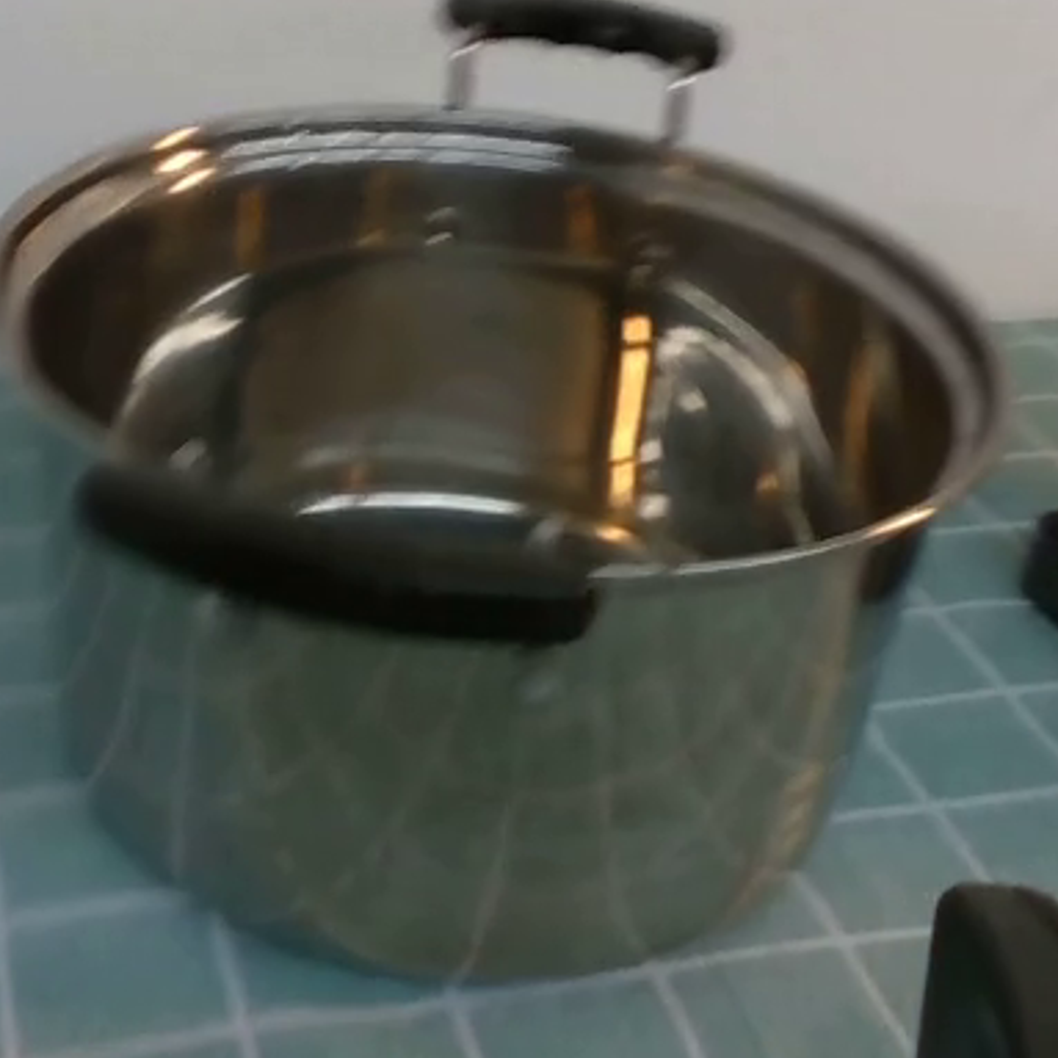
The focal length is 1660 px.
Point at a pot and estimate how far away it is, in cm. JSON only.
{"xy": [509, 457], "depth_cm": 54.1}
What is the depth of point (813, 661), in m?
0.350
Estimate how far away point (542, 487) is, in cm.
53.9
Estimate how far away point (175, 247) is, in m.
0.466
